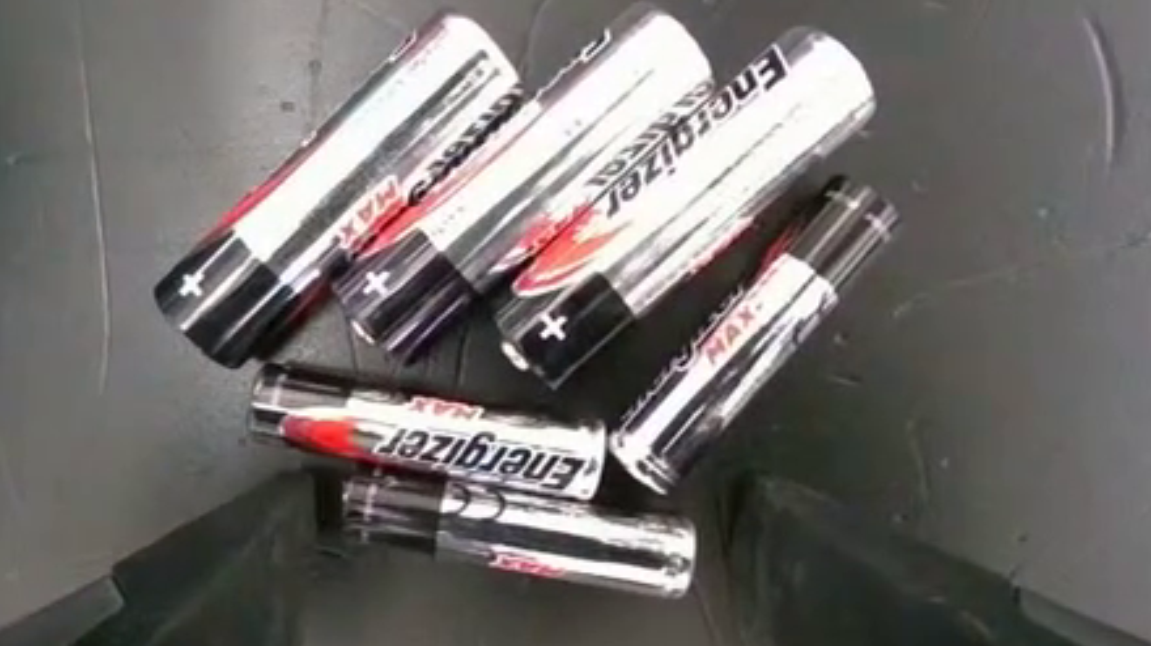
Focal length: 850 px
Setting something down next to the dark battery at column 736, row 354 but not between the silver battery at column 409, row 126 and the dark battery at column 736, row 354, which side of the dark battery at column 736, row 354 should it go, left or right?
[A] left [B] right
B
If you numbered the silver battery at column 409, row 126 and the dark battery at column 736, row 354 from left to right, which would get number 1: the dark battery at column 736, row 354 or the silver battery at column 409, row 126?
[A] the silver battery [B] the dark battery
A
